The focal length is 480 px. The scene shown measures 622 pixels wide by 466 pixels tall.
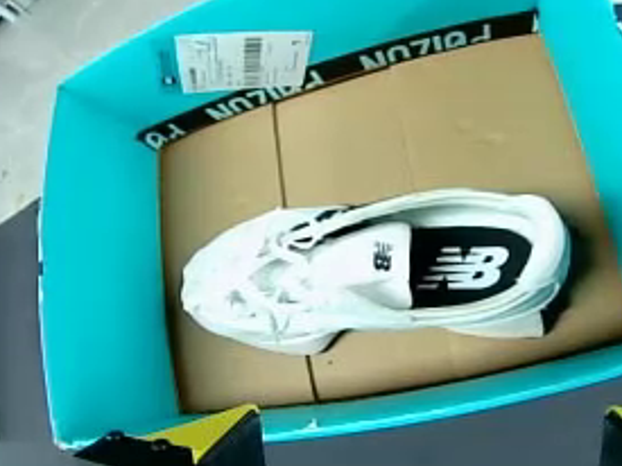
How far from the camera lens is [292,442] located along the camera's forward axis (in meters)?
0.368

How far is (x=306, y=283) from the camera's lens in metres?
0.296

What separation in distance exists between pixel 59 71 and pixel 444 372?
2.427 metres

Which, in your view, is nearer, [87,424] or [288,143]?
[87,424]

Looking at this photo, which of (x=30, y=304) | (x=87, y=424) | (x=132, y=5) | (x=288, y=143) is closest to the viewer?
(x=87, y=424)

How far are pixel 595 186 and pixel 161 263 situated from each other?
39.2cm

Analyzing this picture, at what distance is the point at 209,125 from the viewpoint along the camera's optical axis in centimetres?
46.1

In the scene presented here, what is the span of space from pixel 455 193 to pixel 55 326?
292mm

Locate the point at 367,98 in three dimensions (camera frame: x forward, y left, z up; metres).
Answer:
(0.406, -0.046, 0.118)

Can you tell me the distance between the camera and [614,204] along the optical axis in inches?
10.96

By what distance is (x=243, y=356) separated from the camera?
396mm

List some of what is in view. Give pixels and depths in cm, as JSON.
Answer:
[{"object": "white shoe", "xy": [378, 272], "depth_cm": 27.4}]

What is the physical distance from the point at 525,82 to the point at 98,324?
39.8 cm

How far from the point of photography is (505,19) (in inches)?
13.45

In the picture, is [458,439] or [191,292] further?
[191,292]

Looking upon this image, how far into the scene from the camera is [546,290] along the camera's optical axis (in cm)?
23.2

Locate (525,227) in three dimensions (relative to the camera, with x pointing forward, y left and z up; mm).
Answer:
(276, -134, 4)

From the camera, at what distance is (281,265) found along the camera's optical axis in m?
0.311
